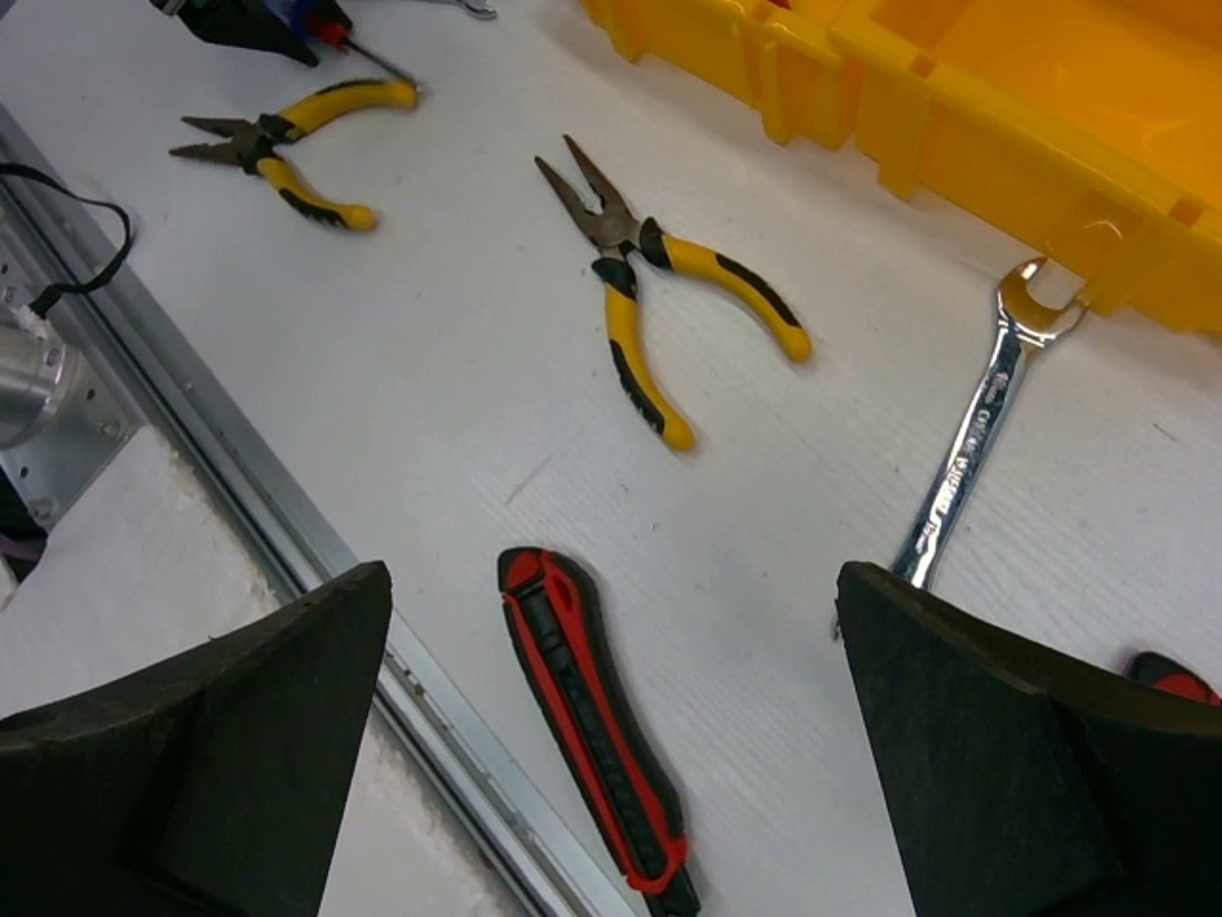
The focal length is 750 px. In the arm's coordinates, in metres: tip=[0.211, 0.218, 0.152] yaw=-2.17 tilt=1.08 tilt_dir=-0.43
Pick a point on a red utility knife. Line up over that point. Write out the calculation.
Red utility knife: pixel (594, 717)
Going straight down, the gripper lands at: (735, 601)
Offset right in the picture: about -0.056 m
Offset up in the picture: about -0.044 m
Picture right, in the arm's axes = (cos(yaw), sin(yaw)) = (cos(-2.17), sin(-2.17)) = (-0.564, -0.826)
Picture up, in the arm's axes = (-sin(yaw), cos(yaw)) = (0.826, -0.564)
Move = offset right * picture right + offset up * picture up = -0.056 * (-0.564, -0.826) + (-0.044) * (0.826, -0.564) = (-0.005, 0.071) m
Goal = tip + move = (0.211, 0.218) + (-0.005, 0.071) = (0.206, 0.289) m
Distance to move = sqrt((-0.005)^2 + 0.071^2) = 0.071 m
Lined up before moving (within 0.02 m)? 0.071 >= 0.02, so no
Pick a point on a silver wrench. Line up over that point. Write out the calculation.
Silver wrench: pixel (965, 442)
Going straight down, the gripper lands at: (735, 601)
Offset right in the picture: about 0.091 m
Offset up in the picture: about 0.058 m
Picture right, in the arm's axes = (cos(yaw), sin(yaw)) = (cos(-2.17), sin(-2.17)) = (-0.564, -0.826)
Picture up, in the arm's axes = (-sin(yaw), cos(yaw)) = (0.826, -0.564)
Move = offset right * picture right + offset up * picture up = 0.091 * (-0.564, -0.826) + 0.058 * (0.826, -0.564) = (-0.003, -0.108) m
Goal = tip + move = (0.211, 0.218) + (-0.003, -0.108) = (0.208, 0.110) m
Distance to move = sqrt((-0.003)^2 + (-0.108)^2) = 0.108 m
Lined up before moving (within 0.02 m)? 0.108 >= 0.02, so no
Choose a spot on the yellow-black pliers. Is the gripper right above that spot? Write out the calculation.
Yellow-black pliers: pixel (623, 321)
Going straight down, the gripper lands at: (735, 601)
Offset right in the picture: about -0.042 m
Offset up in the picture: about 0.119 m
Picture right, in the arm's axes = (cos(yaw), sin(yaw)) = (cos(-2.17), sin(-2.17)) = (-0.564, -0.826)
Picture up, in the arm's axes = (-sin(yaw), cos(yaw)) = (0.826, -0.564)
Move = offset right * picture right + offset up * picture up = -0.042 * (-0.564, -0.826) + 0.119 * (0.826, -0.564) = (0.122, -0.032) m
Goal = tip + move = (0.211, 0.218) + (0.122, -0.032) = (0.333, 0.186) m
Distance to move = sqrt(0.122^2 + (-0.032)^2) = 0.126 m
Lined up (within 0.02 m)? 0.126 >= 0.02, so no
